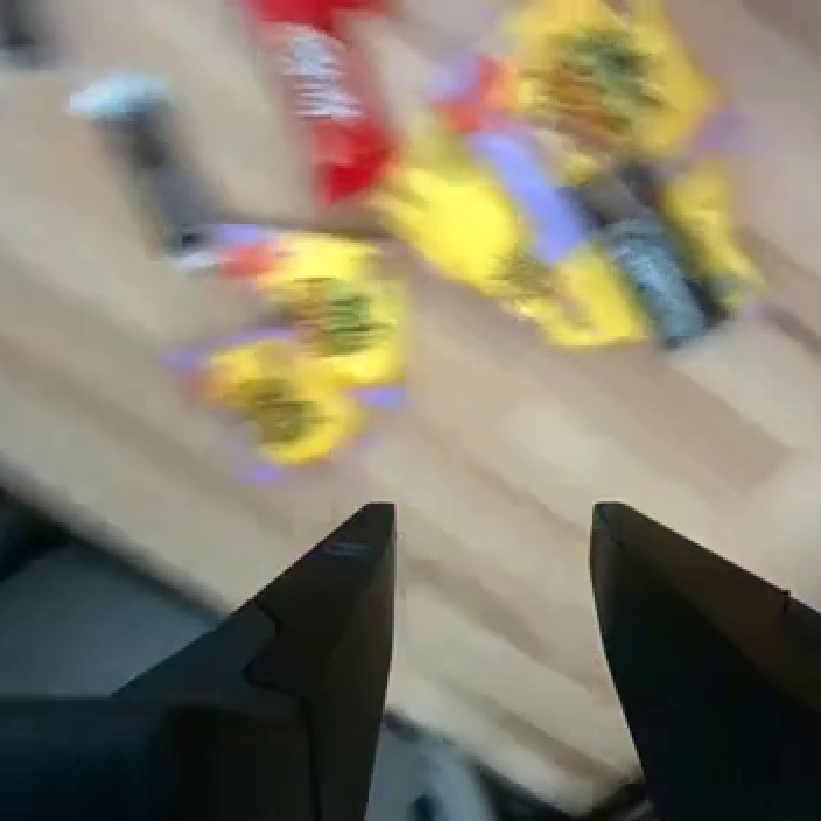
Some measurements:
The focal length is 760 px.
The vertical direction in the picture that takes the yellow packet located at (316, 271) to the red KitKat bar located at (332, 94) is up.
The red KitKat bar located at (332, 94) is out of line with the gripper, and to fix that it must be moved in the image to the right.
